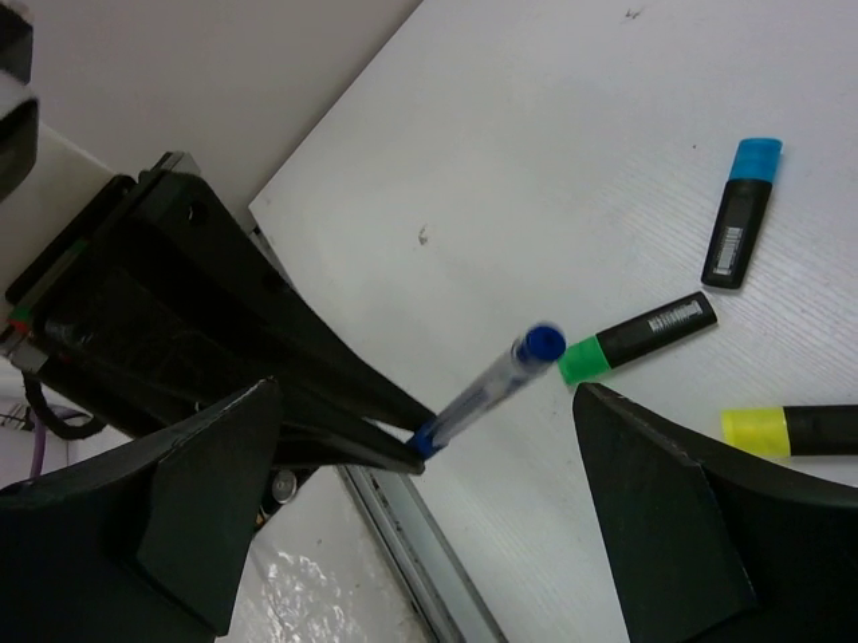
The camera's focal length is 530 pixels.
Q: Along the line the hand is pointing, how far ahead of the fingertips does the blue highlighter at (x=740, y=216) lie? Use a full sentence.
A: The approach-axis offset between the TCP and the blue highlighter at (x=740, y=216) is 0.192 m.
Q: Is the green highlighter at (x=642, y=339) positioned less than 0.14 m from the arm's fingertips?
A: No
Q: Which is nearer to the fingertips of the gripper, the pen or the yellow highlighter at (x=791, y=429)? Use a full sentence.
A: Of the pen and the yellow highlighter at (x=791, y=429), the fingers are closer to the pen.
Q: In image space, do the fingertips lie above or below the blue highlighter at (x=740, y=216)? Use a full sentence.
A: The fingertips appear below the blue highlighter at (x=740, y=216) in the photo.
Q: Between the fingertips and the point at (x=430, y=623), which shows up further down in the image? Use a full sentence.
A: In the image, the point at (x=430, y=623) appears further down.
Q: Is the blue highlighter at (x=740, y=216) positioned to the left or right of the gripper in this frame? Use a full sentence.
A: To reach the blue highlighter at (x=740, y=216), the hand has to go right.
